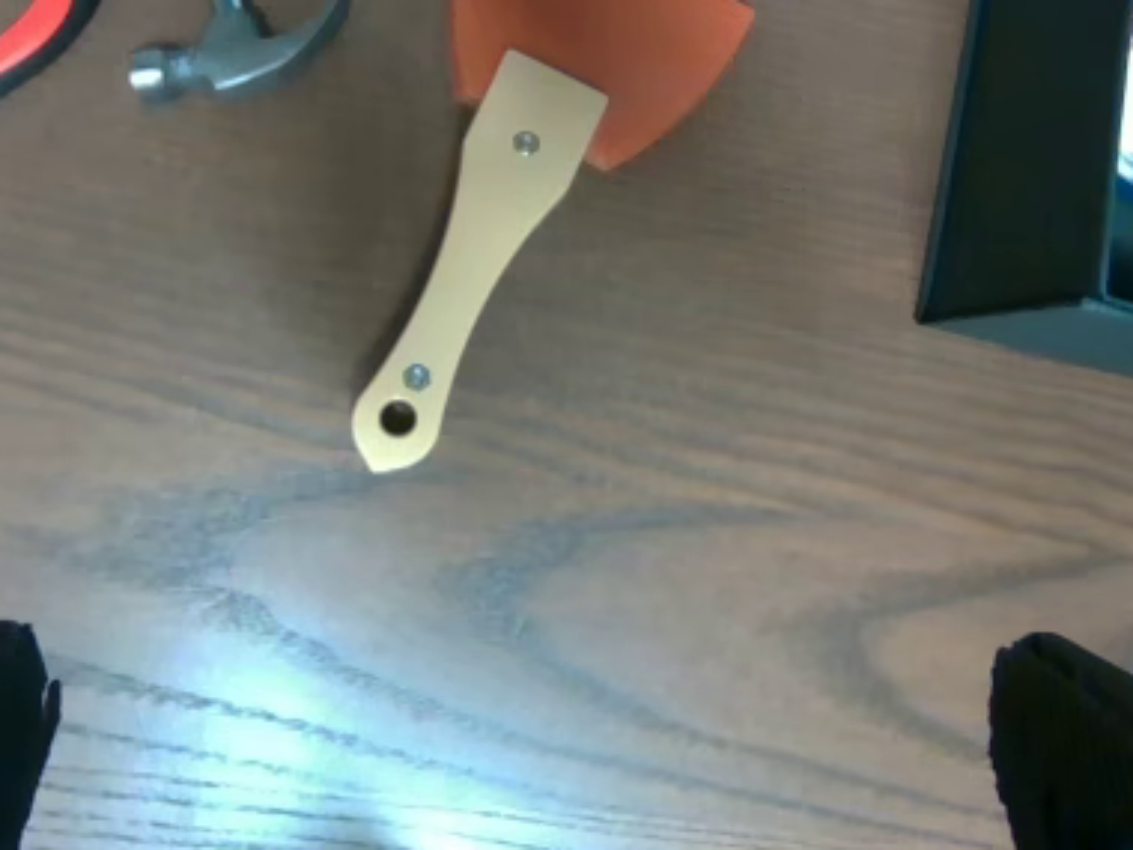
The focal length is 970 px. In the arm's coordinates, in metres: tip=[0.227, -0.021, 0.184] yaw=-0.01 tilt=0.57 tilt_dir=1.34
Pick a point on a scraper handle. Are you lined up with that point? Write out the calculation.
Scraper handle: at (532, 132)
Spot straight below the gripper: (426, 520)
Gap right in the picture ~ 0.027 m
Gap up in the picture ~ 0.113 m
Picture right, in the arm's axes = (cos(yaw), sin(yaw)) = (cos(-0.01), sin(-0.01)) = (1.000, -0.010)
Picture up, in the arm's axes = (-sin(yaw), cos(yaw)) = (0.010, 1.000)
Move = gap right * picture right + gap up * picture up = 0.027 * (1.000, -0.010) + 0.113 * (0.010, 1.000) = (0.028, 0.113) m
Target = tip + move = (0.227, -0.021) + (0.028, 0.113) = (0.255, 0.092) m
Length of the move = sqrt(0.028**2 + 0.113**2) = 0.116 m
Lined up (within 0.02 m)? 0.116 >= 0.02, so no
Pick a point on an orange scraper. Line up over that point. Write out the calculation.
Orange scraper: at (591, 37)
Spot straight below the gripper: (426, 520)
Gap right in the picture ~ 0.046 m
Gap up in the picture ~ 0.146 m
Picture right, in the arm's axes = (cos(yaw), sin(yaw)) = (cos(-0.01), sin(-0.01)) = (1.000, -0.010)
Picture up, in the arm's axes = (-sin(yaw), cos(yaw)) = (0.010, 1.000)
Move = gap right * picture right + gap up * picture up = 0.046 * (1.000, -0.010) + 0.146 * (0.010, 1.000) = (0.047, 0.146) m
Target = tip + move = (0.227, -0.021) + (0.047, 0.146) = (0.274, 0.125) m
Length of the move = sqrt(0.047**2 + 0.146**2) = 0.153 m
Already lined up (within 0.02 m)? 0.153 >= 0.02, so no
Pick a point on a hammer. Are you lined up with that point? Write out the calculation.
Hammer: at (240, 58)
Spot straight below the gripper: (426, 520)
Gap right in the picture ~ -0.057 m
Gap up in the picture ~ 0.131 m
Picture right, in the arm's axes = (cos(yaw), sin(yaw)) = (cos(-0.01), sin(-0.01)) = (1.000, -0.010)
Picture up, in the arm's axes = (-sin(yaw), cos(yaw)) = (0.010, 1.000)
Move = gap right * picture right + gap up * picture up = -0.057 * (1.000, -0.010) + 0.131 * (0.010, 1.000) = (-0.056, 0.132) m
Target = tip + move = (0.227, -0.021) + (-0.056, 0.132) = (0.171, 0.111) m
Length of the move = sqrt((-0.056)**2 + 0.132**2) = 0.143 m
Lined up (within 0.02 m)? 0.143 >= 0.02, so no
